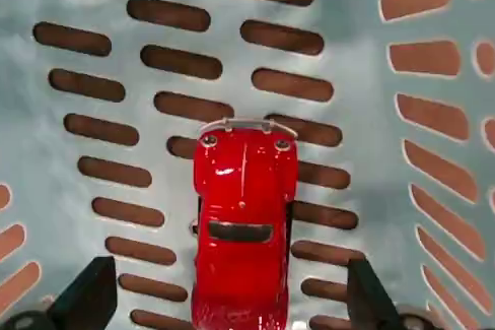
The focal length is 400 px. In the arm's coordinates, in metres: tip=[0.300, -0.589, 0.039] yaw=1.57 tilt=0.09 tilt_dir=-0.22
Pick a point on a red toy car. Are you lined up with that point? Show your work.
Red toy car: at (244, 234)
Going straight down, the gripper lands at: (234, 264)
Error right in the image ≈ 0.005 m
Error up in the image ≈ 0.014 m
Image right, in the arm's axes = (cos(yaw), sin(yaw)) = (cos(1.57), sin(1.57)) = (0.001, 1.000)
Image up, in the arm's axes = (-sin(yaw), cos(yaw)) = (-1.000, 0.001)
Move = error right × image right + error up × image up = 0.005 × (0.001, 1.000) + 0.014 × (-1.000, 0.001) = (-0.014, 0.005) m
Goal = tip + move = (0.300, -0.589) + (-0.014, 0.005) = (0.286, -0.584) m
Distance to move = √((-0.014)² + 0.005²) = 0.015 m
Lined up (within 0.02 m)? 0.015 < 0.02, so yes
